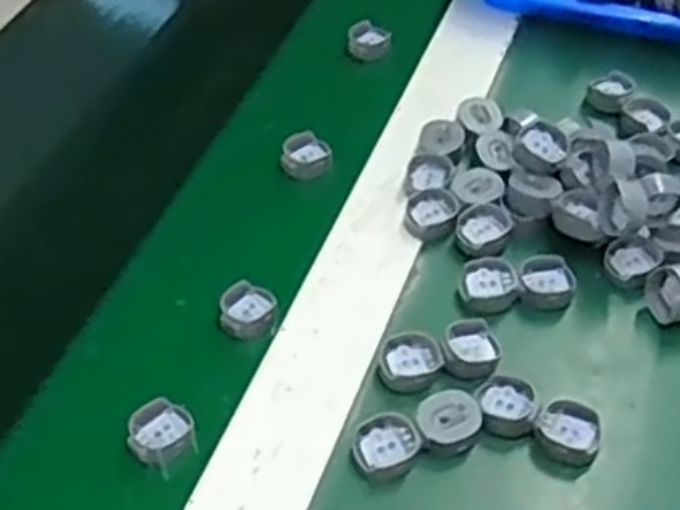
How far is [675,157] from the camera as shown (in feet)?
1.83

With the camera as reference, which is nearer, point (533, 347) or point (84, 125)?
point (533, 347)

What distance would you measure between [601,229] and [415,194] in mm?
101

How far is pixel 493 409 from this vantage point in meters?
0.44

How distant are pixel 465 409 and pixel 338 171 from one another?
0.628ft

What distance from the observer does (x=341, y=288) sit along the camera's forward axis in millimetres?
500

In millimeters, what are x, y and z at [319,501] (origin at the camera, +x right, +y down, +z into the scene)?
(-9, 105, 417)

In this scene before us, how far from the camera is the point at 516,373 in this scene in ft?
1.53

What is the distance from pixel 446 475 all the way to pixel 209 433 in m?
0.11

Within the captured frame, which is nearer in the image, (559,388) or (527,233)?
(559,388)

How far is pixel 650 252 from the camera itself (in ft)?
1.67

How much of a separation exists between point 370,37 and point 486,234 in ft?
0.64

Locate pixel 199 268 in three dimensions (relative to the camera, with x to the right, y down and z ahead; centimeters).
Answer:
(-7.8, 0.8, 54.7)

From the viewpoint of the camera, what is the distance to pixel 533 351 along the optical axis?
47.7 centimetres

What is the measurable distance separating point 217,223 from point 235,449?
6.53 inches

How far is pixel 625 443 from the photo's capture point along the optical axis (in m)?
0.44

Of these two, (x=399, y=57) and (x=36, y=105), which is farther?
(x=36, y=105)

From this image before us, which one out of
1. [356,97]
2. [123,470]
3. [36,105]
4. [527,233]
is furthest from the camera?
[36,105]

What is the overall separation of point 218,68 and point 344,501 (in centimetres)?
110.4

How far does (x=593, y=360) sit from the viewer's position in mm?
472

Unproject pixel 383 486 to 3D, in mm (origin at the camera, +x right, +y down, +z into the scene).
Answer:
(19, 101, 427)

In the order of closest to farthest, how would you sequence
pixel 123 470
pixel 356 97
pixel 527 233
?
1. pixel 123 470
2. pixel 527 233
3. pixel 356 97

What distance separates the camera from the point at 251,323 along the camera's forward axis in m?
0.49
